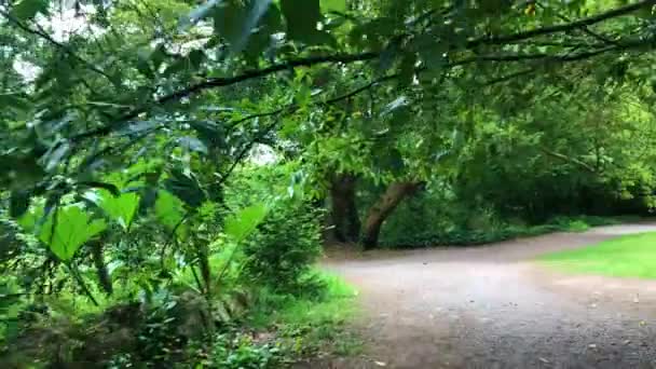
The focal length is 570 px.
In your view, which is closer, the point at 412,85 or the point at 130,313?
the point at 412,85

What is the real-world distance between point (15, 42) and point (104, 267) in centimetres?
249

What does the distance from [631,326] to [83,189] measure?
7080 mm

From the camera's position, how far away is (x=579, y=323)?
705 centimetres

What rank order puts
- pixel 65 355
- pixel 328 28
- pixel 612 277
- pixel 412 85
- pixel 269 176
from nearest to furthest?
pixel 328 28, pixel 412 85, pixel 65 355, pixel 269 176, pixel 612 277

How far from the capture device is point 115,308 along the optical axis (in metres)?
5.03

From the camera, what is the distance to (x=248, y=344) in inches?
224

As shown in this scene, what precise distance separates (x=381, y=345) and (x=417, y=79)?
3883mm

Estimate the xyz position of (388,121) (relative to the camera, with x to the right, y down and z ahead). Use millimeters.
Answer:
(306, -317, 2883)

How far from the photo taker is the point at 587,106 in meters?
8.98

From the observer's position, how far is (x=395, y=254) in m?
17.8

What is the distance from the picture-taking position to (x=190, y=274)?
7348 millimetres

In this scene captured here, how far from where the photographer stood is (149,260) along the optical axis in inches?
201

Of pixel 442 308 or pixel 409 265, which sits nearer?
pixel 442 308

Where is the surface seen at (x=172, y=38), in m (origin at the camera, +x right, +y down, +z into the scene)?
(-0.57, -0.54, 2.11)

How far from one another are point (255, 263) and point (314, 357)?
343 centimetres

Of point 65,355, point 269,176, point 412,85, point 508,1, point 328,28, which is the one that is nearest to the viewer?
point 328,28

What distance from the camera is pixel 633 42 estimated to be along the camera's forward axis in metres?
3.20

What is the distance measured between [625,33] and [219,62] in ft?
10.1

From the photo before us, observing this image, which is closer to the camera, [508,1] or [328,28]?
[328,28]

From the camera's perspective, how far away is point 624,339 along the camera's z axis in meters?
6.20

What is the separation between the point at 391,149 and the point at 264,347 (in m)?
3.26

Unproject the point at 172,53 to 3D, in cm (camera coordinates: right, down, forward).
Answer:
(-49, -41, 181)
